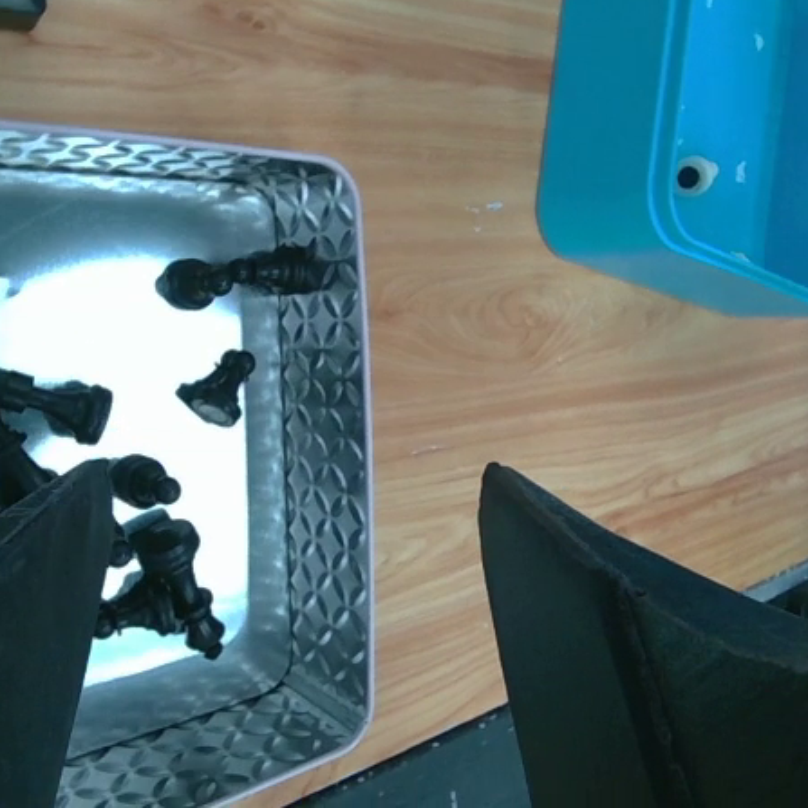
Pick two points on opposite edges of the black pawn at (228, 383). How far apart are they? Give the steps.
Actual span ≈ 2.5 cm
Edge pixels: (198, 414), (254, 358)
Apparent span = sqrt((254 - 198)^2 + (414 - 358)^2) = 79 px
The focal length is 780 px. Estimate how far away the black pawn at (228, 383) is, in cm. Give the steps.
Depth = focal length * actual span / apparent span = 780 * 2.5 / 79 = 24.7 cm
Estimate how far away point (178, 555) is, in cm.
23.0
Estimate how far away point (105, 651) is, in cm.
23.2
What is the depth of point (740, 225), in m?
0.412
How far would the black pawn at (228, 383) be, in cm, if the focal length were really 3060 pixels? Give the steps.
Depth = focal length * actual span / apparent span = 3060 * 2.5 / 79 = 96.8 cm
